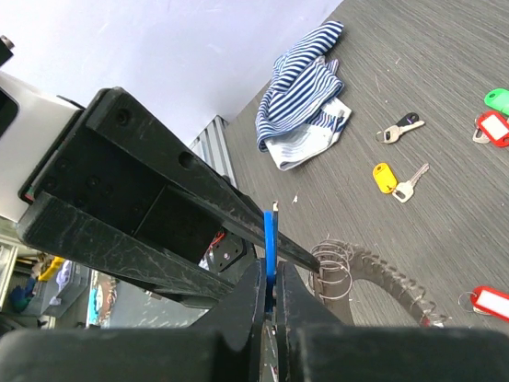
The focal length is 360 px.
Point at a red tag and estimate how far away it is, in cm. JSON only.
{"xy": [491, 122], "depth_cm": 37.7}
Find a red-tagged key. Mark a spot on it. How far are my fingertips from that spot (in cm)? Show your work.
Where the fingertips would meet: pixel (272, 267), depth: about 14.9 cm
Red-tagged key: pixel (508, 307), depth: about 30.6 cm
Forward = object depth - fingertip depth = 30.6 - 14.9 = 15.7 cm
Right of the fingertips: about 20.0 cm
Down from the fingertips: about 5.4 cm
Straight-line distance = sqrt(forward^2 + right^2 + down^2) = sqrt(15.7^2 + 20.0^2 + 5.4^2) = 26.0 cm
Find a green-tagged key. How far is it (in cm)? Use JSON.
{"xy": [500, 99], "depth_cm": 38.1}
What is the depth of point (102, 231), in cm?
15.5
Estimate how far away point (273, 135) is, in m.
0.584
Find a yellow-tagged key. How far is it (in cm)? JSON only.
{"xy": [384, 176], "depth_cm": 44.9}
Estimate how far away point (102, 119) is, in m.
0.151
